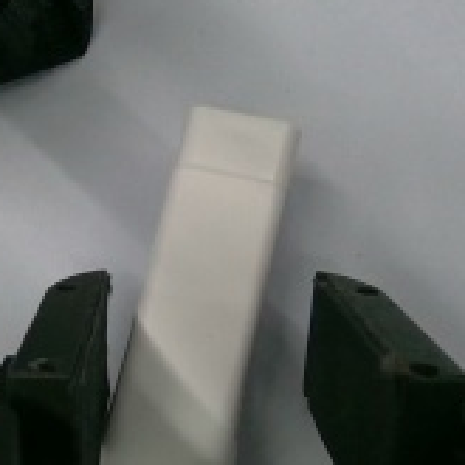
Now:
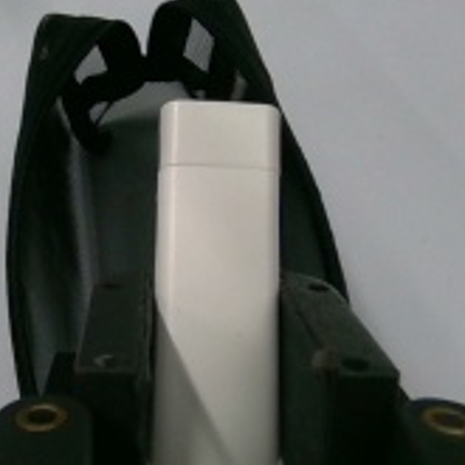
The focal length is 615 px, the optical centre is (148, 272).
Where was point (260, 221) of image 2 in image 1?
moved
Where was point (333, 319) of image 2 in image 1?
on the gripper
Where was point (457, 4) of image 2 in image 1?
out of view
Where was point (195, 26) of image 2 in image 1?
out of view
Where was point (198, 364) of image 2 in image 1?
moved
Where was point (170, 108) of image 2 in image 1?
moved
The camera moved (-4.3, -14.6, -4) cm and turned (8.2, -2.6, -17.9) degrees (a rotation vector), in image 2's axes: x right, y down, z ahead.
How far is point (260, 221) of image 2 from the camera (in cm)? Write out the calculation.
Same point in image 1: it moved, so can't triangulate
Depth by eye: about 9.5 cm
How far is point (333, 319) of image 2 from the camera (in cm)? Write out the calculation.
Same point in image 1: it moves with the camera, so can't triangulate
Depth by eye: about 8.3 cm
